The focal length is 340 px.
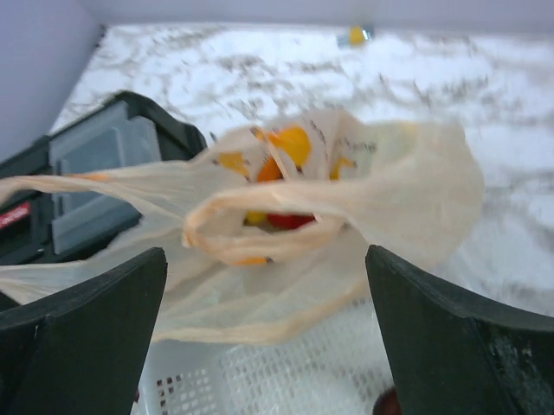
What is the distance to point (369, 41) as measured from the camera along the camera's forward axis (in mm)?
549

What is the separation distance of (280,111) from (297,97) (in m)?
0.036

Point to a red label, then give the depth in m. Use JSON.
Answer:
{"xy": [10, 214], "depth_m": 0.359}

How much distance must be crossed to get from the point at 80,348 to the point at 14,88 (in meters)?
0.831

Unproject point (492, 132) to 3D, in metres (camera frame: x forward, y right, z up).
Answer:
(0.440, 0.279, 0.100)

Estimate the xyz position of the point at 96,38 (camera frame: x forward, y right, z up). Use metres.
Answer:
(0.818, -0.445, 0.417)

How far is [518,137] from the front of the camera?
0.428m

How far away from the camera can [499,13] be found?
1.523 feet

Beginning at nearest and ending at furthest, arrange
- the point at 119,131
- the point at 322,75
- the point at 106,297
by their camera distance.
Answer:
the point at 106,297
the point at 119,131
the point at 322,75

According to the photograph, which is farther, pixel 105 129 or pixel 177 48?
pixel 177 48

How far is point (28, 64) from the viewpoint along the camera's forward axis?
0.703m

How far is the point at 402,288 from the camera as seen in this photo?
0.107 meters

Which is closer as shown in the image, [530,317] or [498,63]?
[530,317]

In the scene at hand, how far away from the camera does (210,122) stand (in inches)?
23.36

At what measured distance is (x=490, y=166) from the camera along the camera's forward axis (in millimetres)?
427

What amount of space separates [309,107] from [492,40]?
278 millimetres

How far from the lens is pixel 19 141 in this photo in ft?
2.362

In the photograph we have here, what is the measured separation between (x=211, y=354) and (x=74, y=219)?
23.8 centimetres
